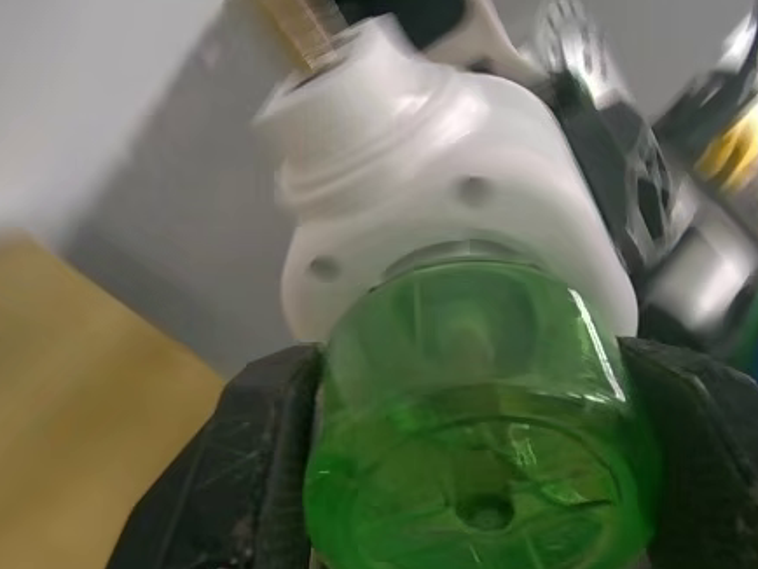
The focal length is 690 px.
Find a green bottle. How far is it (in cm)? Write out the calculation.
Position in the image: (481, 477)
Endpoints: (321, 418), (658, 465)
Span in the image = √((658 − 321)² + (465 − 418)²) = 340 px
Actual span ≈ 3.9 cm
Depth = focal length × actual span / span in the image = 690 × 3.9 / 340 = 7.9 cm
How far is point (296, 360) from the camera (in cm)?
9.2
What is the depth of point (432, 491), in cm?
8.0
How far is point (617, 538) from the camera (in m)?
0.082
